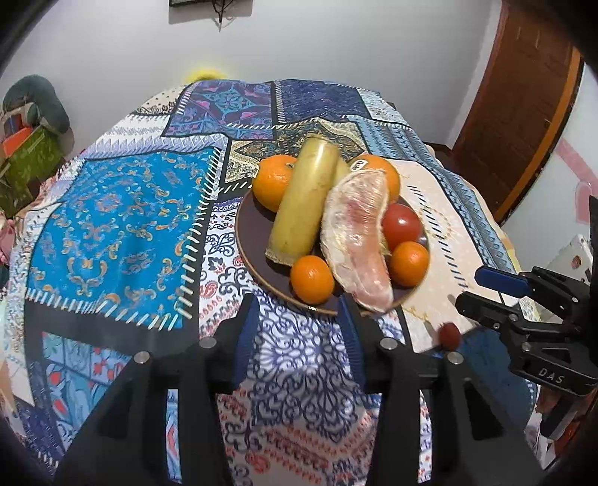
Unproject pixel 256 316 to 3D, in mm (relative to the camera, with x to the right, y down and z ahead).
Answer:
(-21, 37, 108)

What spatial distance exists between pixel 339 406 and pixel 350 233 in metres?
0.127

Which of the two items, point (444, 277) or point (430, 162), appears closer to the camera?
point (444, 277)

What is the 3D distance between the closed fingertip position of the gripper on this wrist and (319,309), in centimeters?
3.3

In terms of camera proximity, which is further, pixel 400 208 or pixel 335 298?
pixel 400 208

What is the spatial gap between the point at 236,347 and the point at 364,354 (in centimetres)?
4.6

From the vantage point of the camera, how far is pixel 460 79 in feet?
3.902

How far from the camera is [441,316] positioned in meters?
0.183

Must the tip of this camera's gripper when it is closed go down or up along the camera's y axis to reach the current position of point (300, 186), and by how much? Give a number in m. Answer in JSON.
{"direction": "up", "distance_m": 0.076}

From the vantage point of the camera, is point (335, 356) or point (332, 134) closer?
point (335, 356)

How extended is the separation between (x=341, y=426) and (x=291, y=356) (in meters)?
0.066

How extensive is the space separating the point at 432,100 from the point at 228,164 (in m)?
1.858

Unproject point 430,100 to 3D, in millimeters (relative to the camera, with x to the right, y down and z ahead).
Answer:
(1033, -1112, 1348)

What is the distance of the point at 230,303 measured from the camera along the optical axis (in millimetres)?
171

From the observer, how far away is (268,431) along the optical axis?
0.113 m

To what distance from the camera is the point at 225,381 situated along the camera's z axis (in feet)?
0.200

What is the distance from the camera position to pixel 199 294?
169mm

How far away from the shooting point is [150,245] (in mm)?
192

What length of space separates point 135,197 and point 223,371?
0.763ft

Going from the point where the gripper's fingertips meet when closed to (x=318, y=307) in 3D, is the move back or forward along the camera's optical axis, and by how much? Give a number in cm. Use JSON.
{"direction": "forward", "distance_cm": 2.8}

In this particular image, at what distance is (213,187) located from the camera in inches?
10.26

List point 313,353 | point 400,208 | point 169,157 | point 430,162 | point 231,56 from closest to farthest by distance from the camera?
point 313,353
point 400,208
point 169,157
point 430,162
point 231,56

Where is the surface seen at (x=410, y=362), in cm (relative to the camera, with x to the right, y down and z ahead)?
(3.7, 4.0, 6.3)

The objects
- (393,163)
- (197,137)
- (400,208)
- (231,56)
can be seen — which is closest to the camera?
(400,208)

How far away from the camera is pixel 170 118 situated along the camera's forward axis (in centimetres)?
32.5

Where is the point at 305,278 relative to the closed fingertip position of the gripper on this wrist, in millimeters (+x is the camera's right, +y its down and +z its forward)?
(4, -10, 19)

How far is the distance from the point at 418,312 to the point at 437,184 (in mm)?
230
